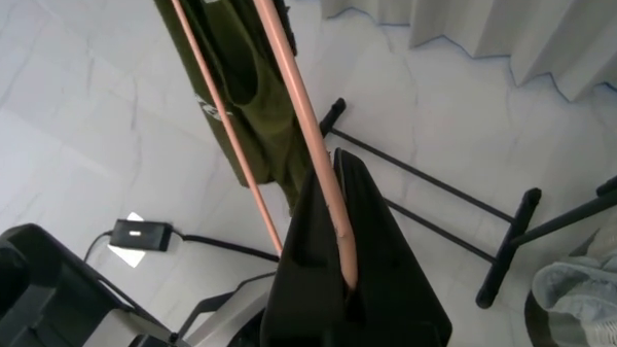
What is the depth value of pixel (187, 271)? In meters, please. A rough figure will do.
The camera is 1.1 m from pixel (187, 271).
How far off is pixel (539, 200) from whoever took this picture? In meters, please. A rough figure will do.
1.0 m, roughly.
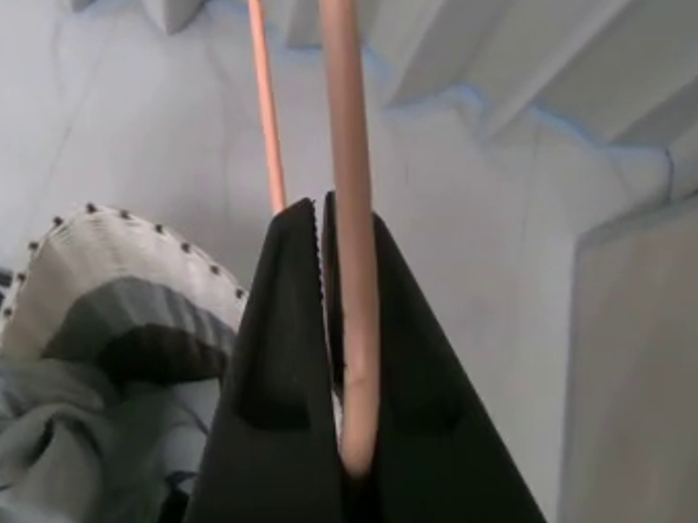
What is the depth value of pixel (130, 58)? In meters, please. A rough figure will do.
The camera is 1.1 m from pixel (130, 58).
How far off is pixel (511, 396) from whoever took this picture? In meters, please. A rough figure will do.
1.1 m, roughly.
